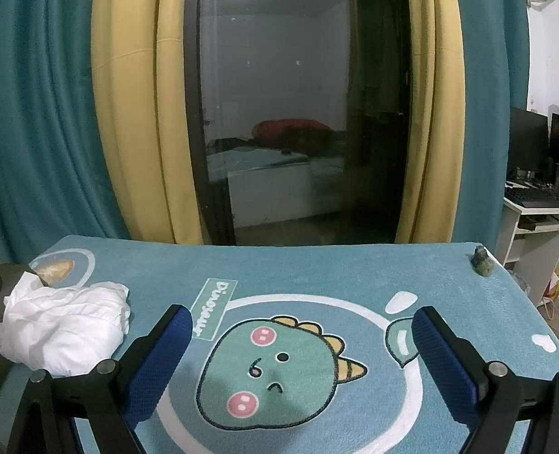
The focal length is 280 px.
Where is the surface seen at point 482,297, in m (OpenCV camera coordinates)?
(0.332, 0.117, 0.361)

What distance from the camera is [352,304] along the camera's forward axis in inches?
16.07

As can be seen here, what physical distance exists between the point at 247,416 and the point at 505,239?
1084mm

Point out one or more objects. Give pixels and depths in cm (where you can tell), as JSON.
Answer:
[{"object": "dark glass sliding door", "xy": [286, 112]}, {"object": "teal dinosaur-print mat", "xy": [350, 275], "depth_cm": 47.6}]

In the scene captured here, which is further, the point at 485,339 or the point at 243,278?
the point at 243,278

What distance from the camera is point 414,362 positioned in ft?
0.95

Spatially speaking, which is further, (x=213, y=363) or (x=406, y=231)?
(x=406, y=231)

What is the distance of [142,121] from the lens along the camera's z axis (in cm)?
56.4

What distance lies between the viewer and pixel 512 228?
78.3 cm

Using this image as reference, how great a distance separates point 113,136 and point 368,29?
97.7 cm

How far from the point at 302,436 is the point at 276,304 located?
222 mm

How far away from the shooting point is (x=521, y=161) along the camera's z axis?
0.95 metres

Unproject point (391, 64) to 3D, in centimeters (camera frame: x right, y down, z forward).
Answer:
(40.5, -61.1, 85.1)

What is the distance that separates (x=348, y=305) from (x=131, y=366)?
380 millimetres

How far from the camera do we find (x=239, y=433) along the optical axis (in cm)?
23.4

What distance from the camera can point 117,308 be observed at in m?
0.34

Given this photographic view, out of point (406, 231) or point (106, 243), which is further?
point (406, 231)

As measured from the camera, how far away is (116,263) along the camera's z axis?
55.6cm
